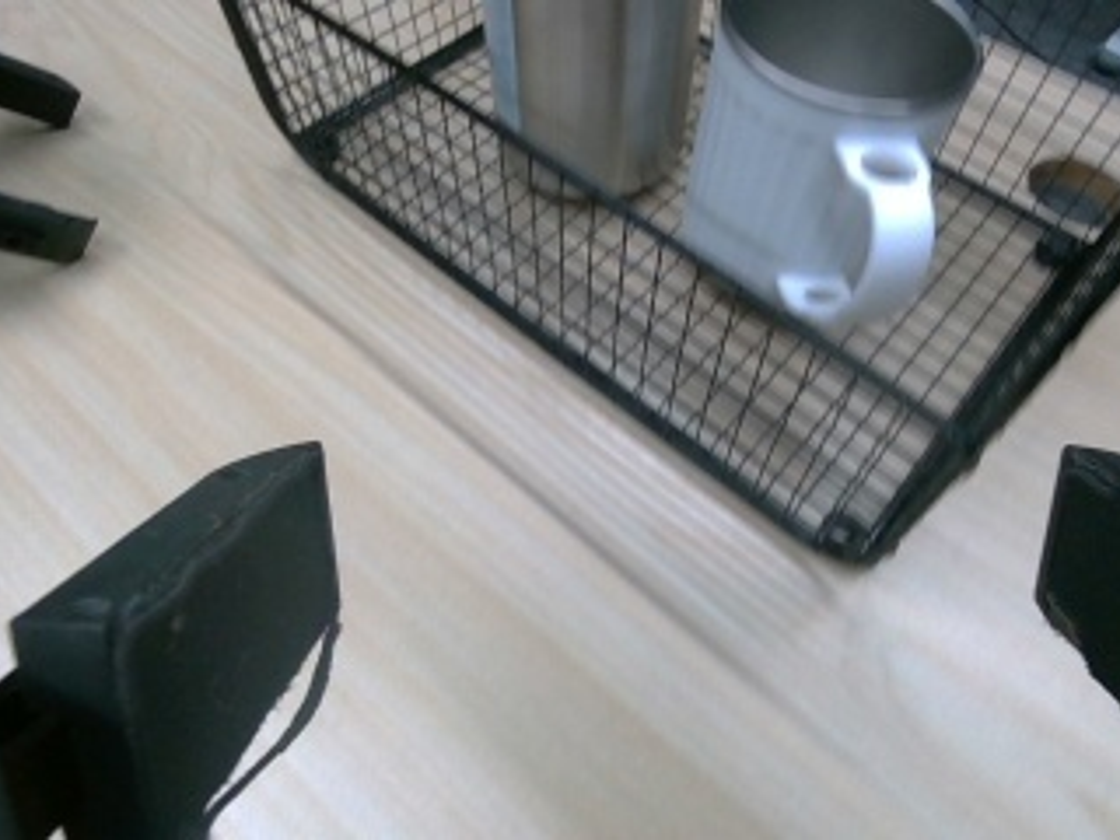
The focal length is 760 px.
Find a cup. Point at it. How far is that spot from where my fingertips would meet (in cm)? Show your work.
Where the fingertips would meet: at (678, 463), depth ≈ 11.2 cm
Cup: at (589, 57), depth ≈ 27.8 cm
Ahead = object depth − fingertip depth = 27.8 − 11.2 = 16.6 cm
Right of the fingertips ≈ -1.9 cm
Down from the fingertips ≈ -13.9 cm
Straight-line distance = √(ahead² + right² + down²) = √(16.6² + (-1.9)² + (-13.9)²) = 21.7 cm
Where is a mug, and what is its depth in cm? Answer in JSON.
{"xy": [764, 201], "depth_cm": 26.4}
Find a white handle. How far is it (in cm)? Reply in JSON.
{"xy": [883, 166], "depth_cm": 23.3}
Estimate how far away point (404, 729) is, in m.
0.238
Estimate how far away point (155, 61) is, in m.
0.401
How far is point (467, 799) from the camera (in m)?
0.229
